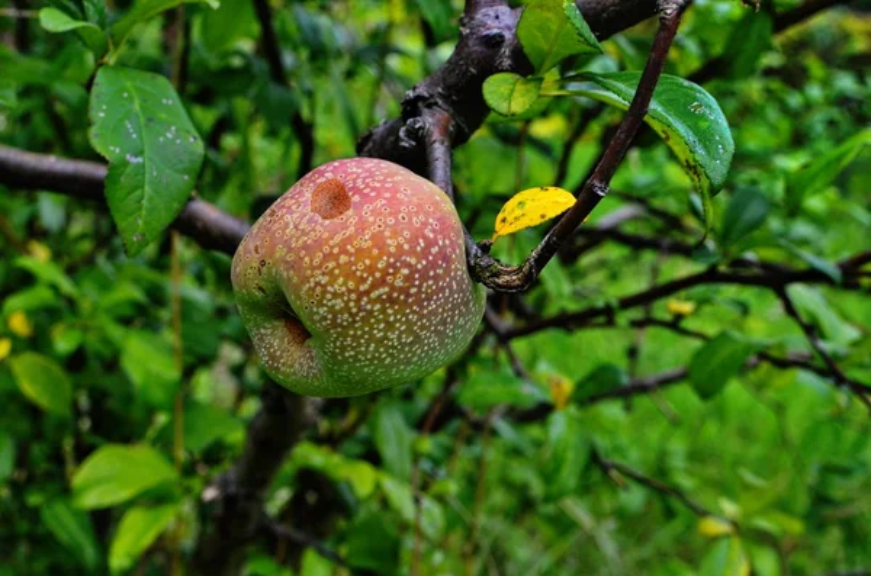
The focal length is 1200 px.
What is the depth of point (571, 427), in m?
0.49
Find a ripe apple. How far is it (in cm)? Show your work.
Position in the image: (357, 280)
Endpoints: (247, 327), (462, 237)
Apparent size = sqrt((462 - 247)^2 + (327 - 237)^2) = 233 px
Real size ≈ 5.4 cm
Depth = focal length * real size / apparent size = 1200 * 5.4 / 233 = 27.8 cm
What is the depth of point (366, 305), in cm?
27.0
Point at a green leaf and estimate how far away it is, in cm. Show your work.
Position in the image: (142, 151)
Endpoints: (129, 68), (156, 237)
Apparent size = sqrt((156 - 129)^2 + (237 - 68)^2) = 171 px
Real size ≈ 4.7 cm
Depth = focal length * real size / apparent size = 1200 * 4.7 / 171 = 33.0 cm
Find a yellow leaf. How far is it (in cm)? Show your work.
Position in the image: (532, 209)
Endpoints: (495, 225), (569, 192)
Apparent size = sqrt((569 - 495)^2 + (225 - 192)^2) = 81 px
Real size ≈ 1.8 cm
Depth = focal length * real size / apparent size = 1200 * 1.8 / 81 = 26.7 cm
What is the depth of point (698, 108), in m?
0.28
